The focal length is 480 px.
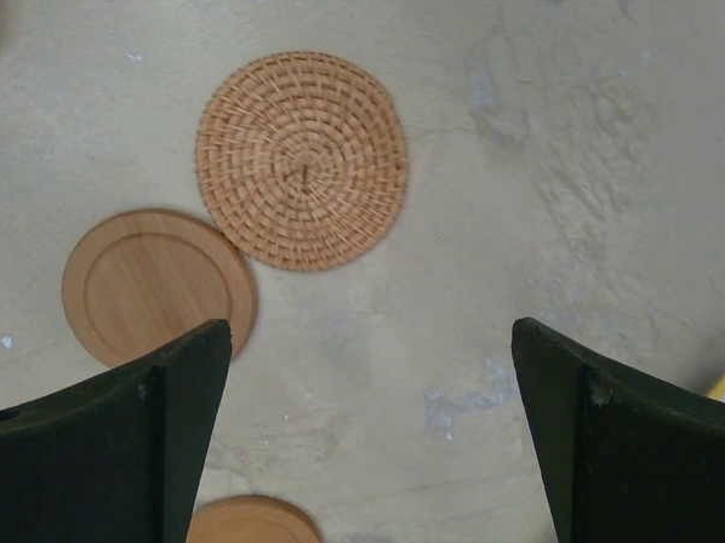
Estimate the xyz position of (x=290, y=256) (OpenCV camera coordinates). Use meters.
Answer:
(-0.035, -0.007, 0.233)

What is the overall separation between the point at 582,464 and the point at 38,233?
24.2 centimetres

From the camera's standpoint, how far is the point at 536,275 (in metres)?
0.252

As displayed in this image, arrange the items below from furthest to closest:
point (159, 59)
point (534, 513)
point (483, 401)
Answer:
1. point (534, 513)
2. point (483, 401)
3. point (159, 59)

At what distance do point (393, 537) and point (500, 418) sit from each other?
4.07 inches

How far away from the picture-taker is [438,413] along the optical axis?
0.891 feet

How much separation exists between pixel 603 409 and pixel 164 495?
0.093 meters

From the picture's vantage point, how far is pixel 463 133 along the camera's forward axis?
227 mm

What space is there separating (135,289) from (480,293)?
0.570ft

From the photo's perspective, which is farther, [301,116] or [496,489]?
[496,489]

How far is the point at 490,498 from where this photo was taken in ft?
0.961

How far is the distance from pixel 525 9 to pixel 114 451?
9.09 inches

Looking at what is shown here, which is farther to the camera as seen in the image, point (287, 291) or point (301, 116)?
point (287, 291)

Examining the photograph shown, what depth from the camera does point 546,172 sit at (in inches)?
9.29

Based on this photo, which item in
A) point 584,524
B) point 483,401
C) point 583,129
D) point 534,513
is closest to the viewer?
point 584,524

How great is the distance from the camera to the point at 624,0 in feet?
0.706

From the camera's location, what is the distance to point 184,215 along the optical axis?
22.6cm

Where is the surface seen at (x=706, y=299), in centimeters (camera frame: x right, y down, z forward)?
(19.7, 1.6, 26.5)

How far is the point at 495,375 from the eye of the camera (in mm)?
267

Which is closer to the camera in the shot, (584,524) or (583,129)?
(584,524)

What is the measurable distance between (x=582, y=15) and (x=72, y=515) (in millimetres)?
257

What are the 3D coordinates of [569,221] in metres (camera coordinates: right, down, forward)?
(0.108, -0.026, 0.244)

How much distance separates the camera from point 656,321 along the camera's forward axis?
26.6cm
